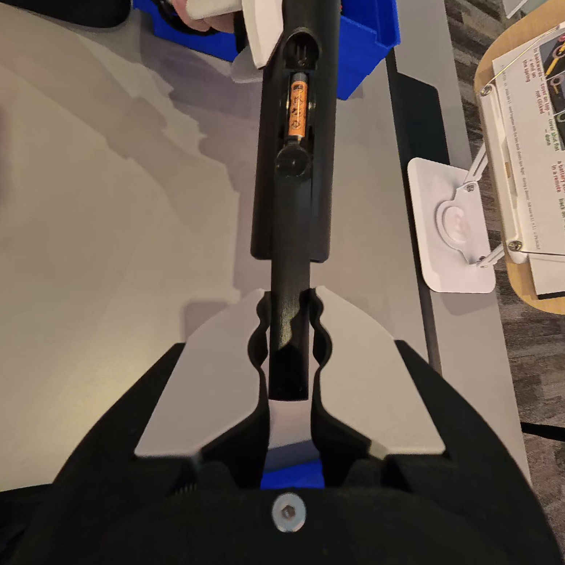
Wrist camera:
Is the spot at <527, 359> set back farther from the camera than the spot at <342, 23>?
yes
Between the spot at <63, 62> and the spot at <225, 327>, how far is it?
387 millimetres
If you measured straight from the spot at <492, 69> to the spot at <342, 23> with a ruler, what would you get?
190 millimetres
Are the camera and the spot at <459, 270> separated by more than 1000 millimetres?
no
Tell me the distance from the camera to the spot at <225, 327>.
102 millimetres
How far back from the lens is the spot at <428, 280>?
436 millimetres
